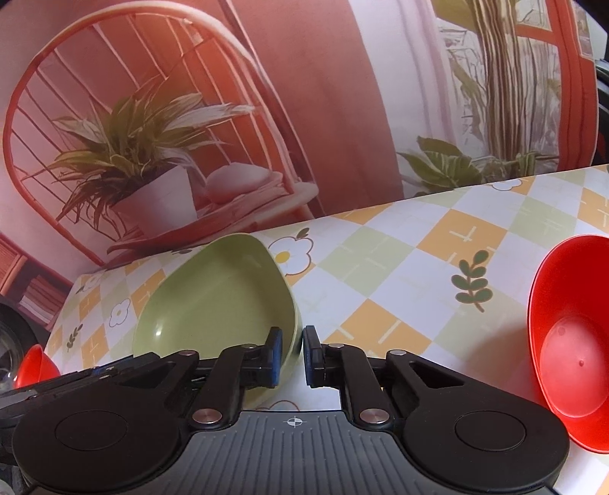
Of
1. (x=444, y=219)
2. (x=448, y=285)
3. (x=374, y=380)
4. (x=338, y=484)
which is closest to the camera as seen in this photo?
(x=338, y=484)

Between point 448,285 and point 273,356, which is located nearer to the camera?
point 273,356

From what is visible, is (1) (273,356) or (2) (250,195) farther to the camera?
(2) (250,195)

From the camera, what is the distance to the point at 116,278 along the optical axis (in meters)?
0.37

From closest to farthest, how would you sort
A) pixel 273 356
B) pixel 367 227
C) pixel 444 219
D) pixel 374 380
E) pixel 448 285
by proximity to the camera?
pixel 374 380 < pixel 273 356 < pixel 448 285 < pixel 444 219 < pixel 367 227

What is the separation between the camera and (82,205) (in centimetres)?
34.5

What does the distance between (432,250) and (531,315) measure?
10.8cm

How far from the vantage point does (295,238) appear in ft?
0.88

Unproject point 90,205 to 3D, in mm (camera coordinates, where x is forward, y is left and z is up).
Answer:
(352, 310, 93)

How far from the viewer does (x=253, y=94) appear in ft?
0.88

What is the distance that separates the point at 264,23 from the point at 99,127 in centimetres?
22.7

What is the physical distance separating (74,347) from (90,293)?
0.10m

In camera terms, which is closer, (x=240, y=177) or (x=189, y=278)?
(x=189, y=278)

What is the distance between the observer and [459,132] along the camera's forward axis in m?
0.29

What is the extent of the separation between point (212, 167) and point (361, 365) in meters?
0.33

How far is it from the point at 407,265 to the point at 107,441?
20.1cm

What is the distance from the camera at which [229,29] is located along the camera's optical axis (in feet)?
0.67

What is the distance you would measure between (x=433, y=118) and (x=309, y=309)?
276 mm

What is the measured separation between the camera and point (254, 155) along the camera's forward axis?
33.5cm

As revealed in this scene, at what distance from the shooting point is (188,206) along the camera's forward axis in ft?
1.24

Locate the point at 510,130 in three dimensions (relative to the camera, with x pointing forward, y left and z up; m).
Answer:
(0.269, -0.301, 0.186)

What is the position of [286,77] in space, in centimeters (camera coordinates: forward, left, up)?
(25.4, 0.5, 20.0)

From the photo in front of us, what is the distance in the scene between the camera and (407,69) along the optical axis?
0.24m
